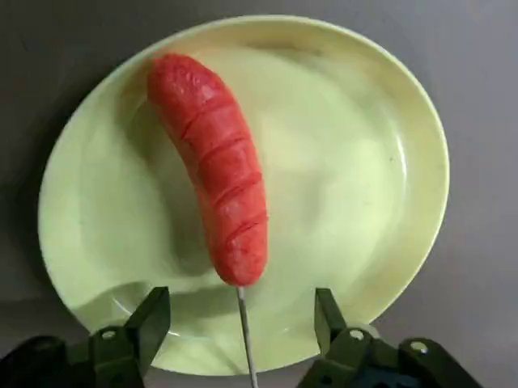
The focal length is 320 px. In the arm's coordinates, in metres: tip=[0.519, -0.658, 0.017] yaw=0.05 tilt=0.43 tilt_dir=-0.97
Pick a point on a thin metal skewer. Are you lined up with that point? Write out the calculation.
Thin metal skewer: pixel (244, 331)
Spot straight below the gripper: (243, 300)
Offset right in the picture ~ -0.001 m
Offset up in the picture ~ -0.019 m
Picture right, in the arm's axes = (cos(yaw), sin(yaw)) = (cos(0.05), sin(0.05)) = (0.999, 0.050)
Picture up, in the arm's axes = (-sin(yaw), cos(yaw)) = (-0.050, 0.999)
Move = offset right * picture right + offset up * picture up = -0.001 * (0.999, 0.050) + (-0.019) * (-0.050, 0.999) = (0.000, -0.019) m
Goal = tip + move = (0.519, -0.658) + (0.000, -0.019) = (0.519, -0.677) m
Distance to move = sqrt(0.000**2 + (-0.019)**2) = 0.019 m
Lined up (within 0.02 m)? 0.019 < 0.02, so yes
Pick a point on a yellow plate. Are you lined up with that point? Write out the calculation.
Yellow plate: pixel (339, 177)
Spot straight below the gripper: (243, 300)
Offset right in the picture ~ 0.055 m
Offset up in the picture ~ 0.051 m
Picture right, in the arm's axes = (cos(yaw), sin(yaw)) = (cos(0.05), sin(0.05)) = (0.999, 0.050)
Picture up, in the arm's axes = (-sin(yaw), cos(yaw)) = (-0.050, 0.999)
Move = offset right * picture right + offset up * picture up = 0.055 * (0.999, 0.050) + 0.051 * (-0.050, 0.999) = (0.052, 0.054) m
Goal = tip + move = (0.519, -0.658) + (0.052, 0.054) = (0.571, -0.604) m
Distance to move = sqrt(0.052**2 + 0.054**2) = 0.075 m
Lined up (within 0.02 m)? 0.075 >= 0.02, so no
